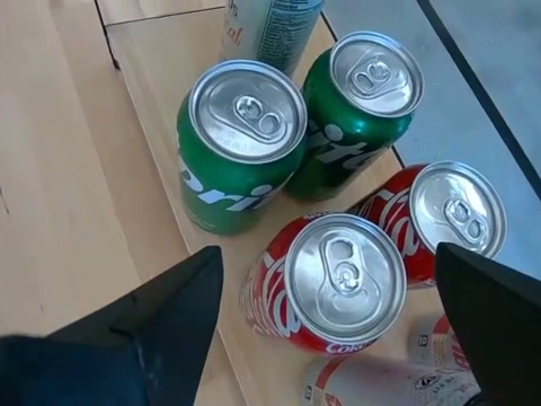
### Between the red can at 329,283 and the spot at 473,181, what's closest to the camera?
Should be the red can at 329,283.

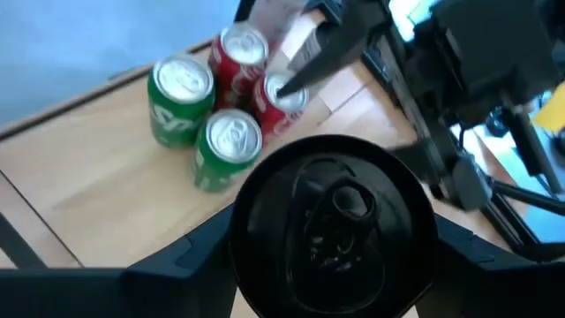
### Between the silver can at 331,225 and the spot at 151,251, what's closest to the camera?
Should be the silver can at 331,225.

